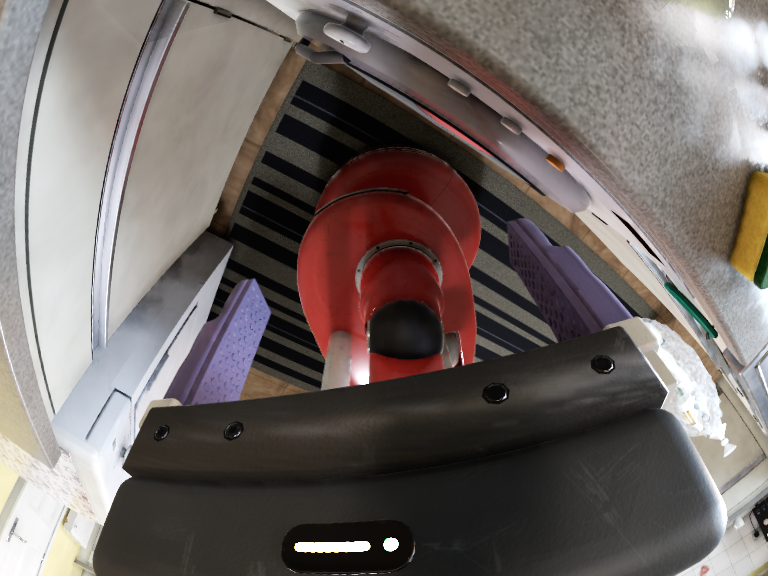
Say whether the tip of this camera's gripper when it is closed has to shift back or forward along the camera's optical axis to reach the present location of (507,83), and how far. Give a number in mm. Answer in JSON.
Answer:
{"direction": "back", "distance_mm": 35}

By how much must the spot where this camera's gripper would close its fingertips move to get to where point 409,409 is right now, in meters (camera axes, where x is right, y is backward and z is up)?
(0.006, 0.093, -0.029)

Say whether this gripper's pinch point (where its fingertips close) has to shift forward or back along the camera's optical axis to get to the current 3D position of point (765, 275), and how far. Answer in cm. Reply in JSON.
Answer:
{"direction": "back", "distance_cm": 2.9}

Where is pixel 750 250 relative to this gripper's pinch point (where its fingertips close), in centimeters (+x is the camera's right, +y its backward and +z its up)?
(21.9, 1.9, 1.4)

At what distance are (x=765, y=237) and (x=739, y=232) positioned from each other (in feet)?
0.070

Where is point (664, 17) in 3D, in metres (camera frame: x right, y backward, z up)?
(0.122, -0.090, 0.118)

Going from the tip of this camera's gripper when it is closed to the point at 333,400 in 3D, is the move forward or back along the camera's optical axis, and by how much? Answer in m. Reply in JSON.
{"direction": "back", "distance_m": 0.087}

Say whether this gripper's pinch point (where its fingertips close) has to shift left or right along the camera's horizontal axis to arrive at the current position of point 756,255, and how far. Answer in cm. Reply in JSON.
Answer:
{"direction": "right", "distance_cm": 22.0}

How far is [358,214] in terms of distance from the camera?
620 millimetres

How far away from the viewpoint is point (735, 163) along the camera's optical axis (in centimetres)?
12.2

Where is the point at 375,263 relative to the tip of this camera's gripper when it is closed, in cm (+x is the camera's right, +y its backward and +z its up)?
(-1.3, -46.5, 3.4)

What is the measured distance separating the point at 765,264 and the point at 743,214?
0.110 ft

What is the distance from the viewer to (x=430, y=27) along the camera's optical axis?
0.348 feet

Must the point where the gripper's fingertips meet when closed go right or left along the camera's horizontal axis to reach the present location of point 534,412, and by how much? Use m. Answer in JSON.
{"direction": "right", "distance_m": 0.025}

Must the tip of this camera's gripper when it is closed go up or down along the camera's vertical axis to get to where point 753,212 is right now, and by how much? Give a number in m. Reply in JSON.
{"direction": "up", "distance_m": 0.036}

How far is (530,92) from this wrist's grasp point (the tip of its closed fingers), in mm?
96

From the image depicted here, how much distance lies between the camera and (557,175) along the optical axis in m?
0.290

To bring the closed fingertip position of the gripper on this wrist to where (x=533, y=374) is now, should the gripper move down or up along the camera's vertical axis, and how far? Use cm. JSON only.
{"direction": "down", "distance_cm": 2.3}

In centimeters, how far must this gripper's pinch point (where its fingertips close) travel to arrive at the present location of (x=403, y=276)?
42.8

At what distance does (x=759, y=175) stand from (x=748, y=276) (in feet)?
0.201
